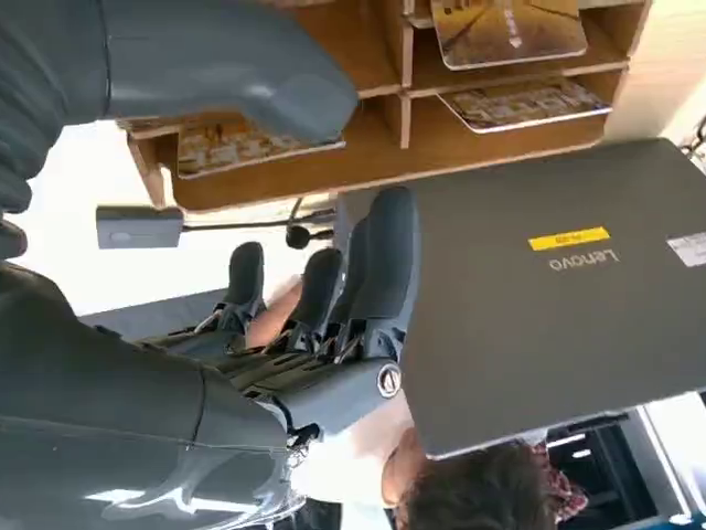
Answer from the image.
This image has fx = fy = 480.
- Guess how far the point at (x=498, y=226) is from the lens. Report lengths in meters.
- About 0.423 m from the camera.
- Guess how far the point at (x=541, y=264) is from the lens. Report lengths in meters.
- About 0.398 m from the camera.
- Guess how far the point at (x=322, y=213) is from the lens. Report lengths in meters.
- About 0.483 m from the camera.
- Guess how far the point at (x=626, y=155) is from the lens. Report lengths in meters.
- About 0.490 m from the camera.
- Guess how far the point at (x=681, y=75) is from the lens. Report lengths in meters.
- About 0.431 m from the camera.
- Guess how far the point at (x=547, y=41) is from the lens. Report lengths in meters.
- About 0.171 m from the camera.
